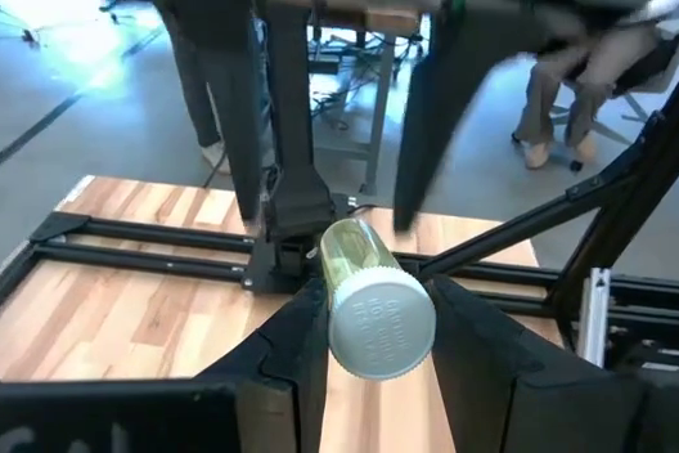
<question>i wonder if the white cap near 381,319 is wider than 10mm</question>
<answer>Yes</answer>
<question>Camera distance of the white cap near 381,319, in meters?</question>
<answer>Around 0.095m</answer>
